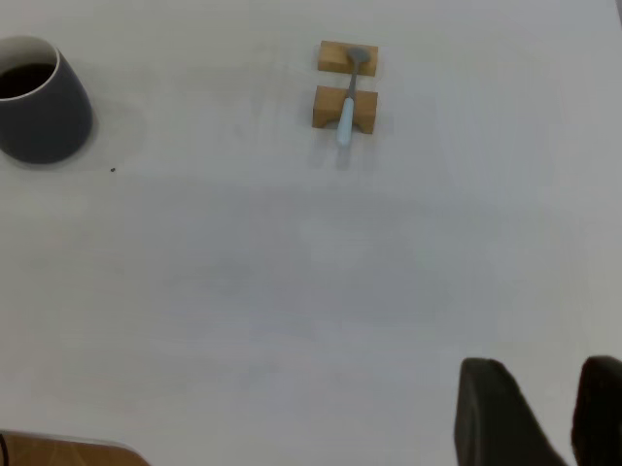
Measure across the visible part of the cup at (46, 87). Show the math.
Actual span ≈ 10.6 cm
Edge pixels: (46, 42), (46, 163)
Span in pixels = 163 - 42 = 121 px
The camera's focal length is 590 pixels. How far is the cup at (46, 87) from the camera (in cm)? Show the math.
Depth = focal length * actual span / span in pixels = 590 * 10.6 / 121 = 51.7 cm
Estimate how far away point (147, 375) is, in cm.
46.4
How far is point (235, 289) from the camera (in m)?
0.50
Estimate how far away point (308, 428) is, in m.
0.45
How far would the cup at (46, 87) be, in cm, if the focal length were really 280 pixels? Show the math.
Depth = focal length * actual span / span in pixels = 280 * 10.6 / 121 = 24.5 cm
